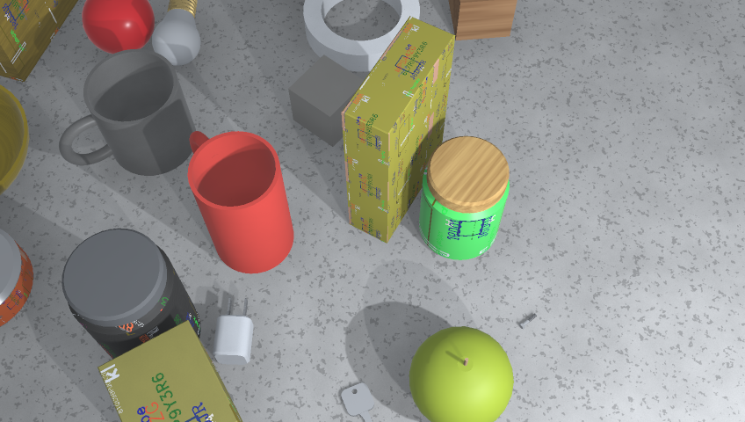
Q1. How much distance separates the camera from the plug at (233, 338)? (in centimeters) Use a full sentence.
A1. Relative to the camera, the plug at (233, 338) sits at a depth of 61.9 centimeters.

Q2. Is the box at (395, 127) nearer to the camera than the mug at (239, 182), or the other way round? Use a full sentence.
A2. Measured from the camera, the closer of the mug at (239, 182) and the box at (395, 127) is the box.

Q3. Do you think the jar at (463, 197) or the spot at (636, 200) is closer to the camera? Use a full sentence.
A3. Of the jar at (463, 197) and the spot at (636, 200), the lower depth value goes to the jar at (463, 197).

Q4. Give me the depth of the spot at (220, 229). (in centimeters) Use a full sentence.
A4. From the viewpoint of this photo, the spot at (220, 229) is 60.8 centimeters away.

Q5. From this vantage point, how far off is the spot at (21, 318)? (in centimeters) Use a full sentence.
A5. From where the picture was taken, the spot at (21, 318) is about 65.6 centimeters away.

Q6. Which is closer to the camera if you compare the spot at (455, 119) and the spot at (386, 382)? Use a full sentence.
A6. Looking at the spot at (455, 119) and the spot at (386, 382), what sits nearer the lens is the spot at (386, 382).

